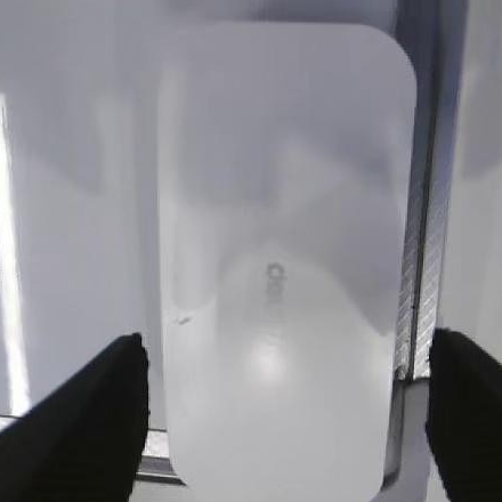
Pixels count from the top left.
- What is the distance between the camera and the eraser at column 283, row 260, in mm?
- 150 mm
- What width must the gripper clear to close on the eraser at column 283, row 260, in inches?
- 2.6 in
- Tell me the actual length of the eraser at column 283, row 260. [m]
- 0.136 m
